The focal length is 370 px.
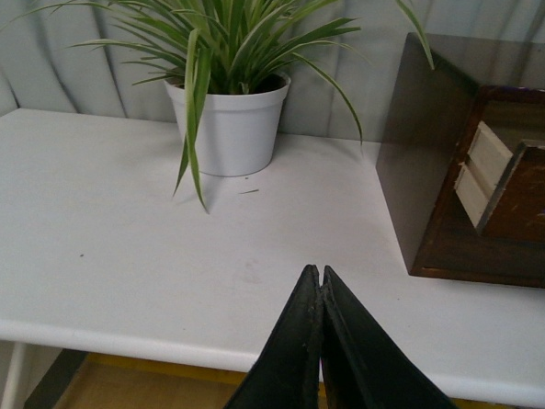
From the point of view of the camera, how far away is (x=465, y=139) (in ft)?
1.033

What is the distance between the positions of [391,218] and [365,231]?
0.050 m

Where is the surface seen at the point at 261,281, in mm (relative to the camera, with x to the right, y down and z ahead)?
(-12, 82, 389)

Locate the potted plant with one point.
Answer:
(229,85)

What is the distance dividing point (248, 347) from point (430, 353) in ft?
0.538

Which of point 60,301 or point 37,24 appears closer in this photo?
point 60,301

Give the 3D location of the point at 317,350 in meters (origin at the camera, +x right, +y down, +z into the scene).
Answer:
(0.009, 0.028, 0.070)

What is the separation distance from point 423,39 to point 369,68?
0.699 feet

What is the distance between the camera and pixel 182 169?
454 millimetres

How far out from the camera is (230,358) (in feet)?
1.035

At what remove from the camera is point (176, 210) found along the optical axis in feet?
1.601

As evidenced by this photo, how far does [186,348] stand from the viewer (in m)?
0.319

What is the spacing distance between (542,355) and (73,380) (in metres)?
1.111

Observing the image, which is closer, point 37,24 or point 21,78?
point 37,24

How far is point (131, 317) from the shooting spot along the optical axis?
34.4 cm

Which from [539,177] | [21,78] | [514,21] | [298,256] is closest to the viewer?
[539,177]

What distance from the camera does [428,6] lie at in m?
0.535

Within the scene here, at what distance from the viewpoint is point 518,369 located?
1.014 feet
